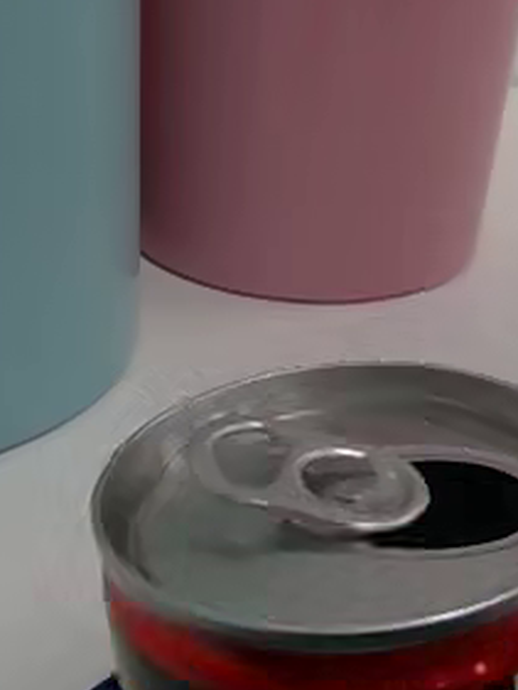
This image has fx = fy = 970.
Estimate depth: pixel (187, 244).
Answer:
14.0 inches.
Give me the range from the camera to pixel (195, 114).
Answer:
12.7 inches.
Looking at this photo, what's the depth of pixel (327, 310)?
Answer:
13.8 inches.
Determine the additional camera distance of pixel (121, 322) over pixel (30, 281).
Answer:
1.7 inches.
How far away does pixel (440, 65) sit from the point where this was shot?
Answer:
12.3 inches.
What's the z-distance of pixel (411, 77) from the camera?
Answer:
12.2 inches.
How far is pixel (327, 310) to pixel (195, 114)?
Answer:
3.3 inches.
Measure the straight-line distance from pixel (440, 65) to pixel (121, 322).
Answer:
5.2 inches.
